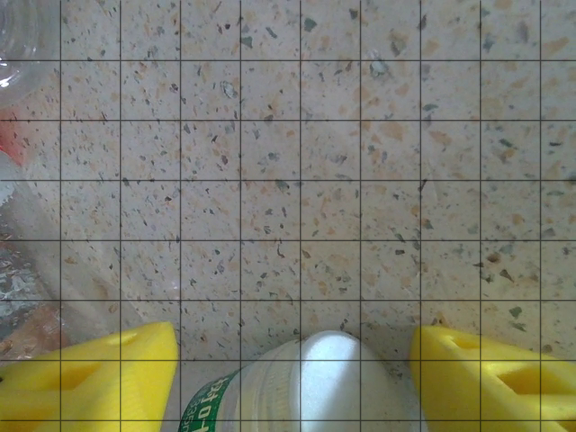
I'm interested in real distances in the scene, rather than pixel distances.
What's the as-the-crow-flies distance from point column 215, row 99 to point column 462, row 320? About 86 millimetres.
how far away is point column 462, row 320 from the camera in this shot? About 82 millimetres.
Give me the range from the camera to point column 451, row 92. About 68 millimetres.
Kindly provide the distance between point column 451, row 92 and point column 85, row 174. About 140 millimetres.
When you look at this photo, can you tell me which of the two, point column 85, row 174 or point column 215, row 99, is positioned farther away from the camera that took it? Point column 85, row 174.
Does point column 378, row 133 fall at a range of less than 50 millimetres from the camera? No.
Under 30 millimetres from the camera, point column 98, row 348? No.
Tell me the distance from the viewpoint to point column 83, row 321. About 189 millimetres.
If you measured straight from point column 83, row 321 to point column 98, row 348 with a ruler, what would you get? About 137 millimetres.
